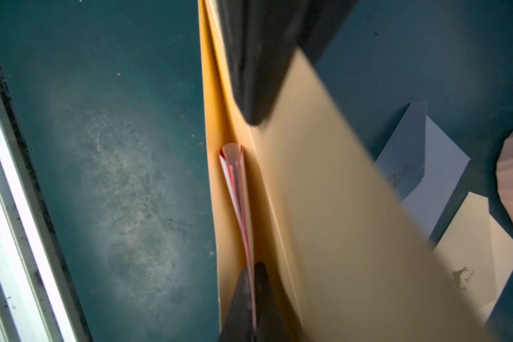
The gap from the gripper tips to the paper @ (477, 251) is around 32 cm.
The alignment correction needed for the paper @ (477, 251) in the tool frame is 28 cm right and 11 cm down.
